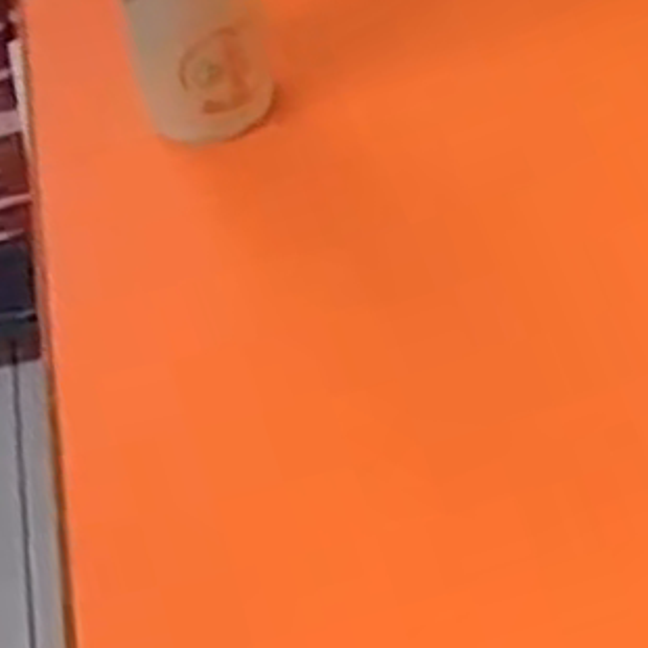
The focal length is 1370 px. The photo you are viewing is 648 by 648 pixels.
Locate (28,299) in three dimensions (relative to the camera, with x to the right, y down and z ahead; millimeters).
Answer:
(-351, -31, 1674)

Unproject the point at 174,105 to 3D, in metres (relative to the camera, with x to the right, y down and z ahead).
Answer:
(-0.097, -0.142, 0.890)

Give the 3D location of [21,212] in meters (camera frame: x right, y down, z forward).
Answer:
(-0.342, -0.129, 1.588)

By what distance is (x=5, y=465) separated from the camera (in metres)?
1.766

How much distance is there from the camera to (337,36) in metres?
1.152

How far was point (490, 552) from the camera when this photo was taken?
40.52 inches

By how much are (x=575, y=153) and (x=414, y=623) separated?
0.382 meters

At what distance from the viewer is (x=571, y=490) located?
99.0cm

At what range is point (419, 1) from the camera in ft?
3.764

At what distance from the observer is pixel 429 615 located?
3.461 ft

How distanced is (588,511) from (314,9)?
18.41 inches

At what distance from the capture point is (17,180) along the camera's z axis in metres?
1.551

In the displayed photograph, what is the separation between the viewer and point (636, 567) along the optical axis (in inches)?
38.34

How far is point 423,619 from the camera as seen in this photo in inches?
41.71
